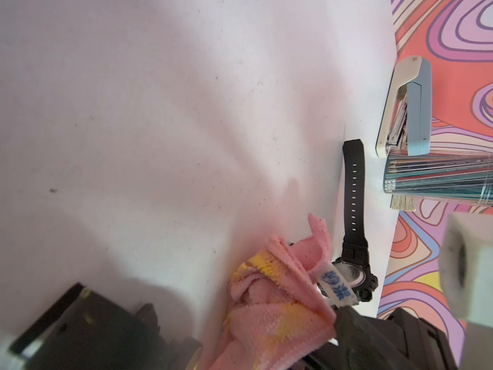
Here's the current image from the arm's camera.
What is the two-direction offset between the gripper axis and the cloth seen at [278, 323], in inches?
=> right: 0.7 in, then down: 0.9 in
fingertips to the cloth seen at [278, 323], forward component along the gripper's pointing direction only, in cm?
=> 1.3 cm
